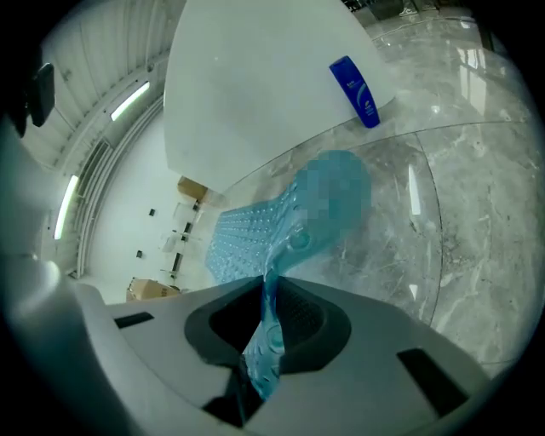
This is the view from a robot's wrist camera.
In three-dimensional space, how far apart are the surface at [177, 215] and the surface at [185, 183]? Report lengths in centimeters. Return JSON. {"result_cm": 72.3}
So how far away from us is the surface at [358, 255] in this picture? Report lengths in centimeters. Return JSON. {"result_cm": 19.0}
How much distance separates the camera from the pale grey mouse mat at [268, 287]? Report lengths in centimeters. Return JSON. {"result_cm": null}
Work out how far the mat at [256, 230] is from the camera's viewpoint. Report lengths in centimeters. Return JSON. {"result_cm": 45.9}
